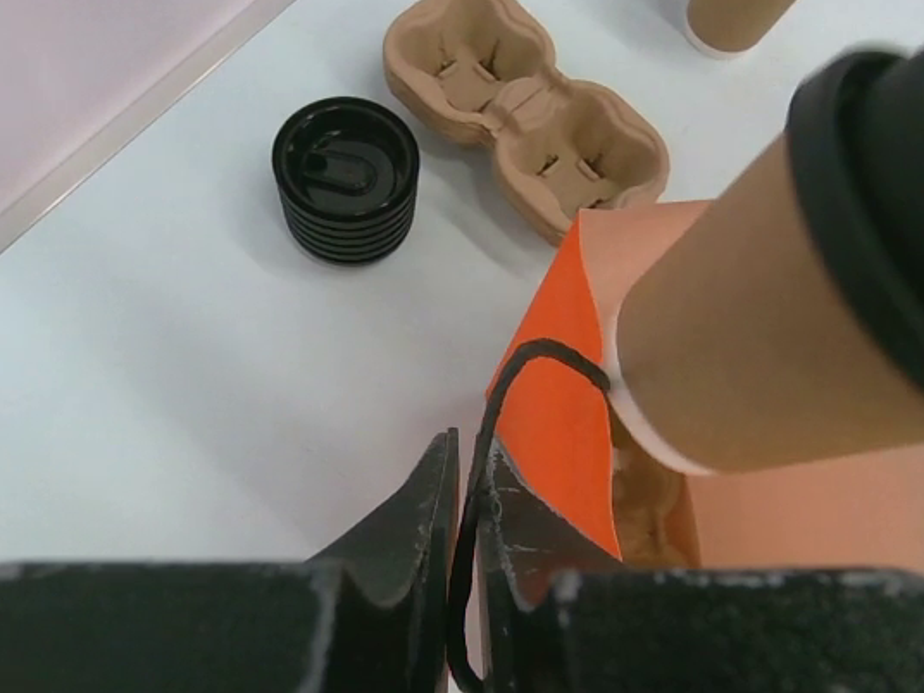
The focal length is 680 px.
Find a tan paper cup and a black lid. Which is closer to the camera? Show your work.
Tan paper cup: pixel (735, 7), depth ≈ 49.3 cm
Black lid: pixel (345, 154), depth ≈ 43.3 cm
Depths: 43.3 < 49.3
Answer: black lid
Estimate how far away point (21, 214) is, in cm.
46.4
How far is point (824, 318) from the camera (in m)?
0.127
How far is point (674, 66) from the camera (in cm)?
54.4
